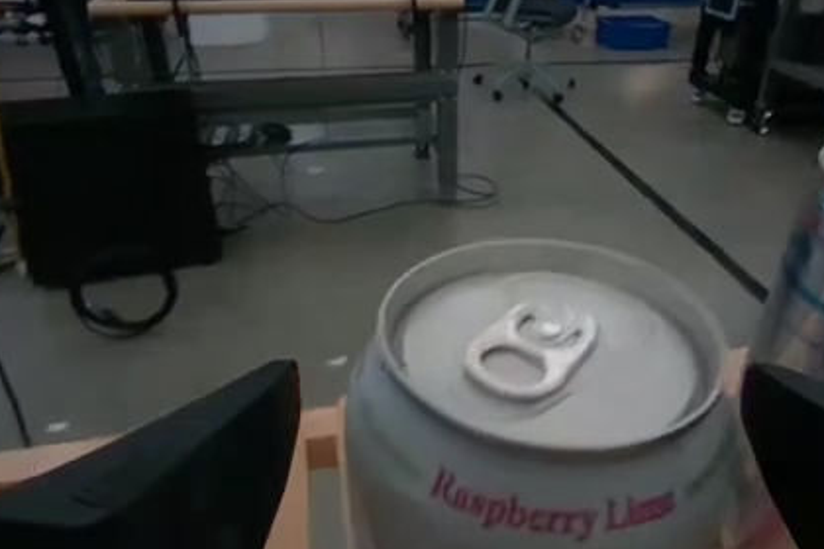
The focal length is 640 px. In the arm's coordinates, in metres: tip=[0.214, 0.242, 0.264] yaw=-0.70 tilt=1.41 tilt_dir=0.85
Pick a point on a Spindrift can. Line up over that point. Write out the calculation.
Spindrift can: at (544, 446)
Spot straight below the gripper: (535, 396)
Error right in the picture ≈ -0.002 m
Error up in the picture ≈ -0.027 m
Picture right, in the arm's axes = (cos(yaw), sin(yaw)) = (cos(-0.70), sin(-0.70)) = (0.765, -0.644)
Picture up, in the arm's axes = (-sin(yaw), cos(yaw)) = (0.644, 0.765)
Move = error right × picture right + error up × picture up = -0.002 × (0.765, -0.644) + (-0.027) × (0.644, 0.765) = (-0.019, -0.019) m
Goal = tip + move = (0.214, 0.242) + (-0.019, -0.019) = (0.195, 0.223) m
Length of the move = √((-0.019)² + (-0.019)²) = 0.027 m
Lined up to begin with (within 0.02 m)? 0.027 ≥ 0.02, so no
